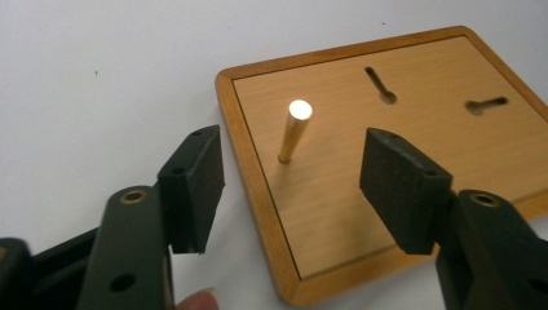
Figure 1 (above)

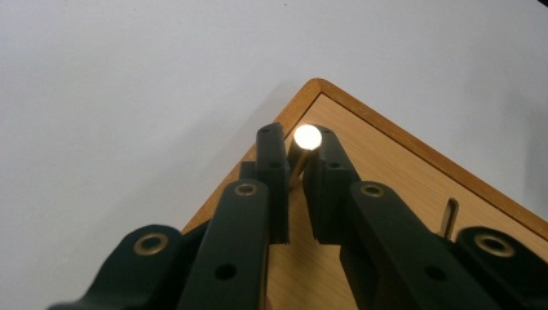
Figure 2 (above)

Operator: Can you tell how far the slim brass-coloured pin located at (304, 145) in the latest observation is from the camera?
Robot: ~3.6 inches
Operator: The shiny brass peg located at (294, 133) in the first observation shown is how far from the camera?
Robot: ~4.1 inches
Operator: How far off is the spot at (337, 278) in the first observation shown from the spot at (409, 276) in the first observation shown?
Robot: ~1.7 inches
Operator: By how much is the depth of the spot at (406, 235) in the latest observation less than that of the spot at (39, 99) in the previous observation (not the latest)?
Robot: 4.0 inches
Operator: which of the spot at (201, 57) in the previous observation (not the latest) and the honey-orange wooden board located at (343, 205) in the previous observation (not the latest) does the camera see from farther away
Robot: the spot at (201, 57) in the previous observation (not the latest)
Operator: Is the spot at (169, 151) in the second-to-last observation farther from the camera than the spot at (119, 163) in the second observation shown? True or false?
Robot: true
